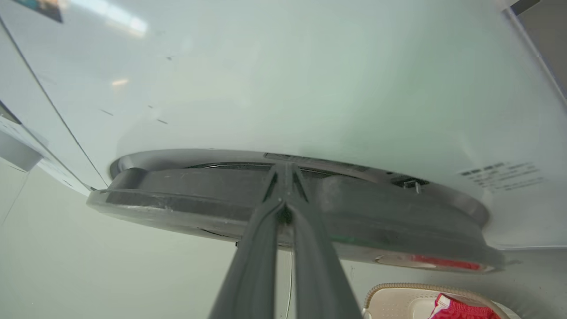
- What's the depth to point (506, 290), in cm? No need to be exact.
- Around 42 centimeters.
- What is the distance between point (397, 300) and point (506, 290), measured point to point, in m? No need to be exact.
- Around 0.22 meters.
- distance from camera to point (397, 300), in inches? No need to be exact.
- Around 21 inches.
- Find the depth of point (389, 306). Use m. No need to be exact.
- Around 0.55 meters.
